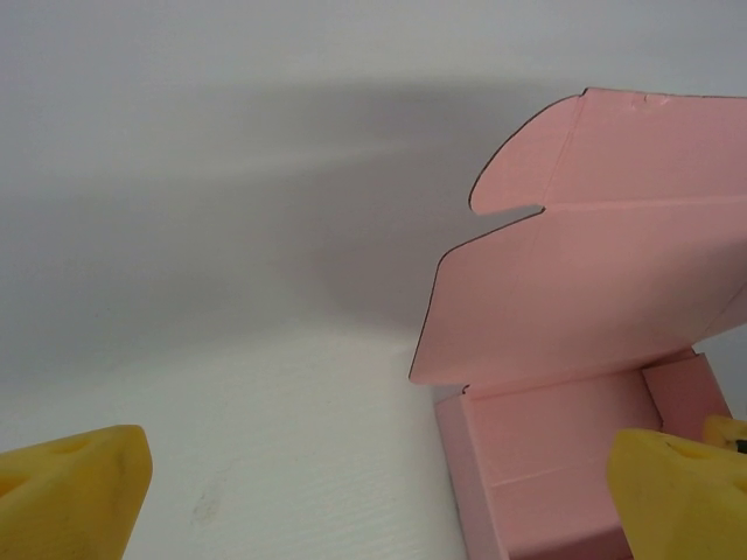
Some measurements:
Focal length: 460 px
- Could you estimate how far the box seen at 584,292 is from the camera? No need to be exact. Spell it out.
- one hundred eighty-nine millimetres
- lateral offset of the box seen at 584,292 from the gripper fingers? No need to be exact. Spell it out.
- eighty-five millimetres to the right
